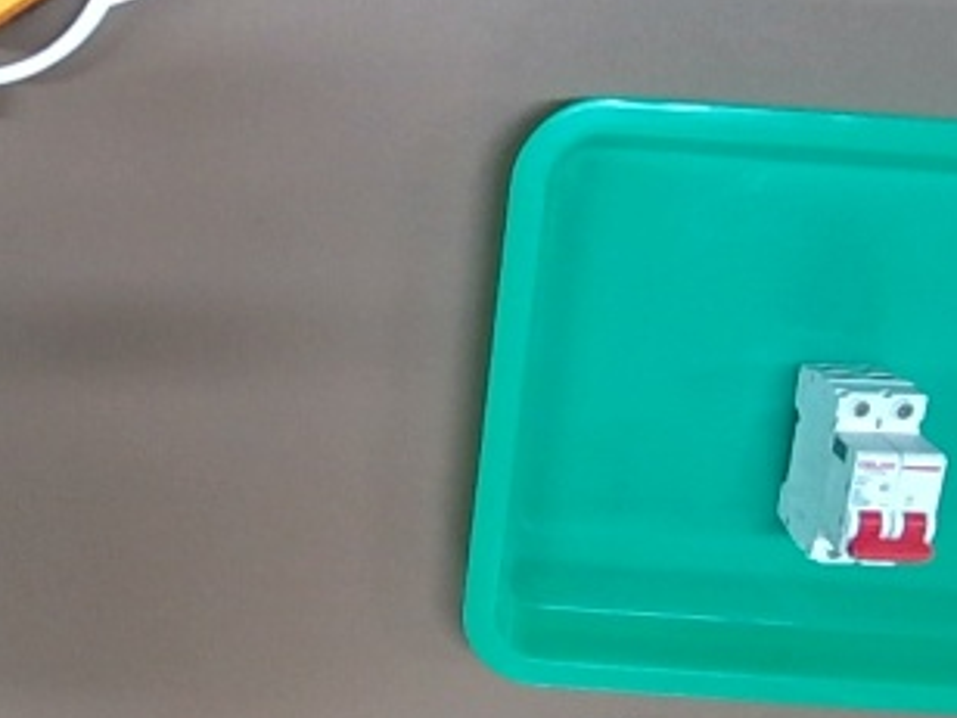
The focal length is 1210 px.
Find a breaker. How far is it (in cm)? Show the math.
Pixel: (865, 474)
Opposite edges: (851, 559), (880, 372)
Span in the image = √((880 - 851)² + (559 - 372)²) = 189 px
True span ≈ 7.8 cm
Depth = focal length × true span / span in the image = 1210 × 7.8 / 189 = 49.9 cm
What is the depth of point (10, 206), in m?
0.516
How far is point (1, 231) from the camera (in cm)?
51.9
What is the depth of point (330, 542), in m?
0.558
